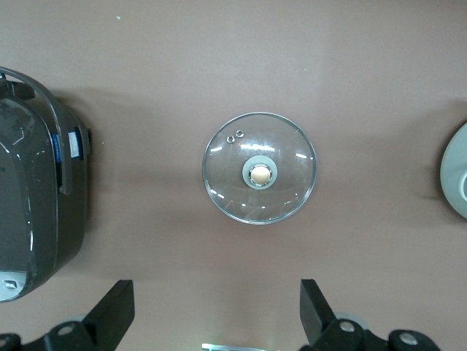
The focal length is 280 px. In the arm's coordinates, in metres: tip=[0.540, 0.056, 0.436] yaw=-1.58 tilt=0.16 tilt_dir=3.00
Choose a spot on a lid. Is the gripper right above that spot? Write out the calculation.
Lid: at (260, 160)
Going straight down, the gripper lands at: (235, 157)
Offset right in the image ≈ 0.051 m
Offset up in the image ≈ -0.003 m
Image right, in the arm's axes = (cos(yaw), sin(yaw)) = (cos(-1.58), sin(-1.58)) = (-0.009, -1.000)
Image up, in the arm's axes = (-sin(yaw), cos(yaw)) = (1.000, -0.009)
Move = offset right × image right + offset up × image up = 0.051 × (-0.009, -1.000) + (-0.003) × (1.000, -0.009) = (-0.003, -0.051) m
Goal = tip + move = (0.540, 0.056) + (-0.003, -0.051) = (0.537, 0.005) m
Length of the move = √((-0.003)² + (-0.051)²) = 0.051 m
Lined up (within 0.02 m)? 0.051 ≥ 0.02, so no
